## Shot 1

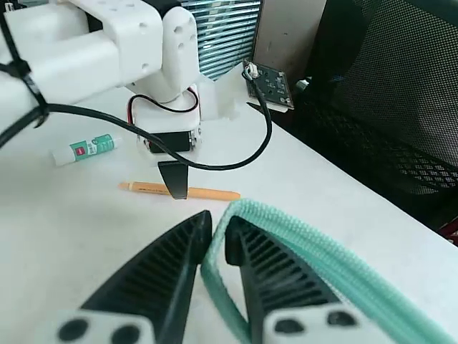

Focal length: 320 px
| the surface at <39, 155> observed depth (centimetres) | 29 |
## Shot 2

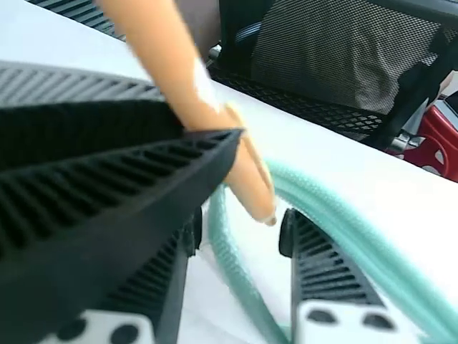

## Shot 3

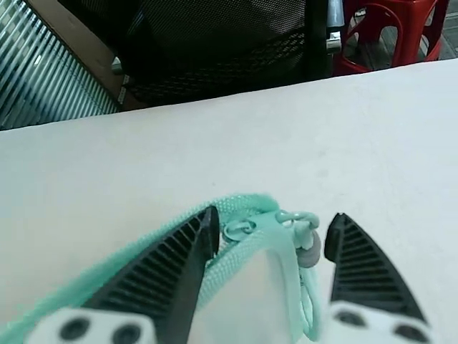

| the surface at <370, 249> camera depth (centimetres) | 11 |
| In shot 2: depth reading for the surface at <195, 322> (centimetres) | 27 |
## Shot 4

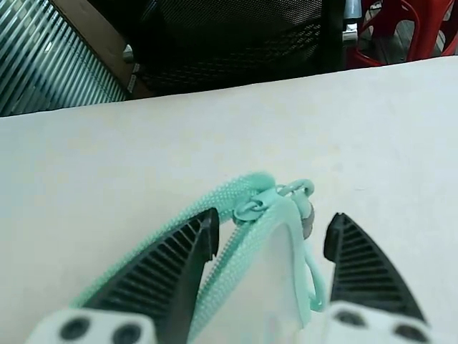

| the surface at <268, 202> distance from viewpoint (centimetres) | 15 |
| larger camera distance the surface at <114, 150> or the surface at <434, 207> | surface at <114, 150> |
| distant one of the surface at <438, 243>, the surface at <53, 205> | surface at <53, 205> |
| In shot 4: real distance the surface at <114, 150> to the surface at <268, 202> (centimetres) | 26 |
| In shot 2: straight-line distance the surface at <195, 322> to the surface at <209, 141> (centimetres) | 22 |
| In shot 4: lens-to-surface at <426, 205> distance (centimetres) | 30 |
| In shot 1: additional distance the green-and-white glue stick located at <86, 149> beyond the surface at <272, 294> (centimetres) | 21 |
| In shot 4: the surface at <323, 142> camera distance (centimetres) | 33 |
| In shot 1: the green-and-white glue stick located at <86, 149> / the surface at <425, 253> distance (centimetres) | 35 |
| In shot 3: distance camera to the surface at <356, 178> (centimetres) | 31 |
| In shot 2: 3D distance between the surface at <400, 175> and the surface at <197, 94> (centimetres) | 40 |
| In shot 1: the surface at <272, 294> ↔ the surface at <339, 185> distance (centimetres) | 28 |
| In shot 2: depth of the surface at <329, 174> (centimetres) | 40 |
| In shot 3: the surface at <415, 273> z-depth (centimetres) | 27 |
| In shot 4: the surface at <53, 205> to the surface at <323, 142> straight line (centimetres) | 29 |
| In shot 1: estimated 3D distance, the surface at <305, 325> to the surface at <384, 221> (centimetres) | 30 |
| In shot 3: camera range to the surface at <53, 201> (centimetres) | 35 |
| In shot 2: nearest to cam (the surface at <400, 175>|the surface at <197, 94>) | surface at <197, 94> |
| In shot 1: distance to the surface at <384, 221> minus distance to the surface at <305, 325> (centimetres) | 27 |
